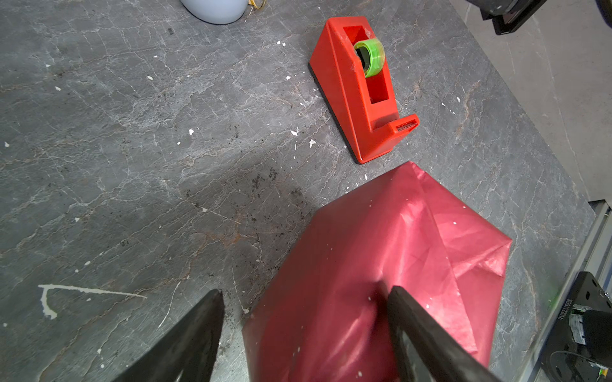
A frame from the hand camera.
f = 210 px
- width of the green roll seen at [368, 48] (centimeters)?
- 2.7 centimeters
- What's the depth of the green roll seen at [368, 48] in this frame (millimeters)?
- 231 millimeters
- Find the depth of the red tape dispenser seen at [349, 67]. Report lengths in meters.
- 0.234 meters
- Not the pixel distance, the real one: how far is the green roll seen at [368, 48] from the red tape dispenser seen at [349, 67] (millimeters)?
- 27 millimeters
